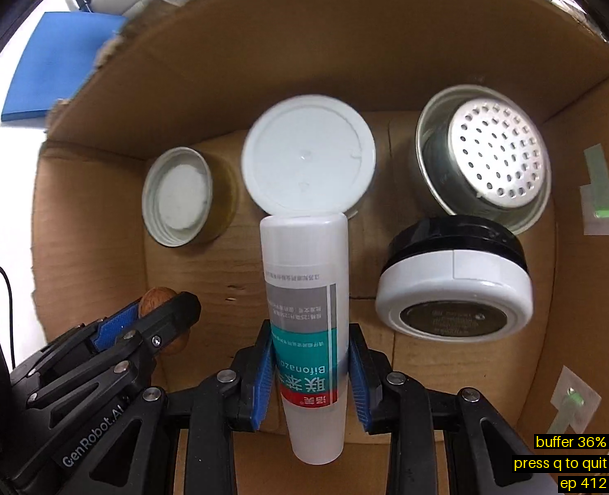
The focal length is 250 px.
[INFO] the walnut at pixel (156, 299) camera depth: 4.7 in
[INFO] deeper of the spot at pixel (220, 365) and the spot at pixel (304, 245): The spot at pixel (220, 365)
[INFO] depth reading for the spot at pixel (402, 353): 4.7 in
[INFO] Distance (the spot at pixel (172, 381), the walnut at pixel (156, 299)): 3.9 in
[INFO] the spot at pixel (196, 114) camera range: 4.2 in
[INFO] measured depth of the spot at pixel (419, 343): 4.6 in
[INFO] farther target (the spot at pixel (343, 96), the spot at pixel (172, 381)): The spot at pixel (172, 381)
